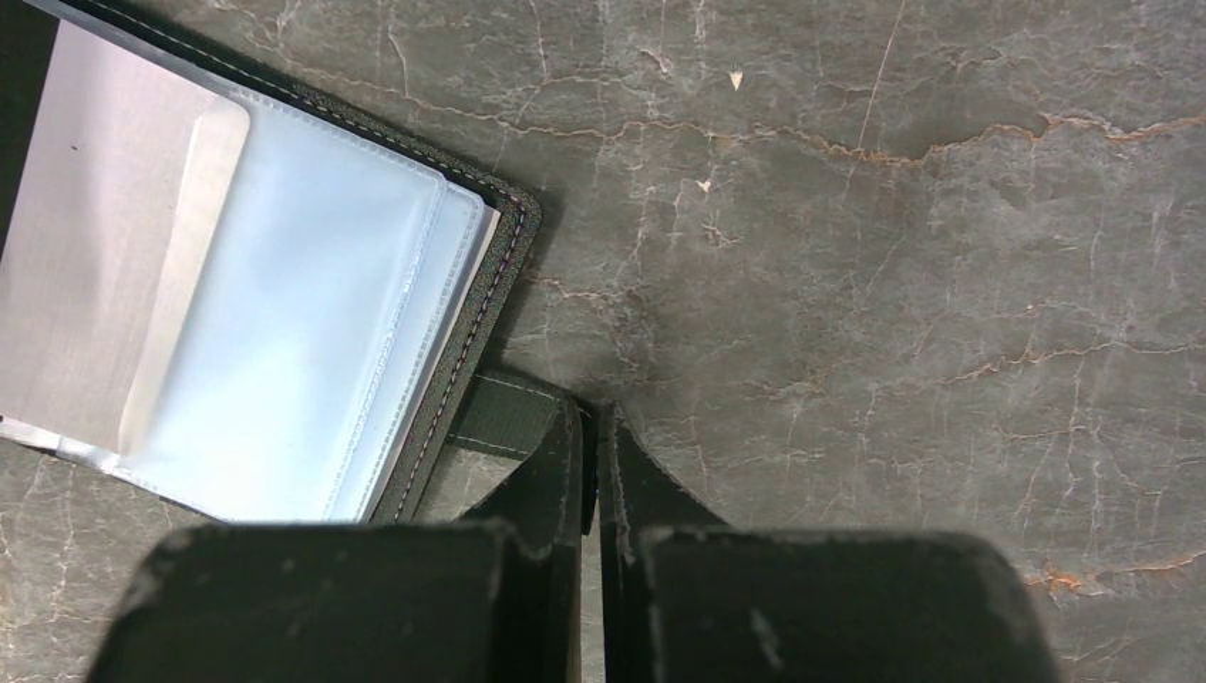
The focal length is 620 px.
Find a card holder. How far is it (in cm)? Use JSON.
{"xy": [303, 369], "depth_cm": 13.7}
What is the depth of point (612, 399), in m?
0.155
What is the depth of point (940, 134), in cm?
14.5
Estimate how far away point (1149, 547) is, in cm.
18.0
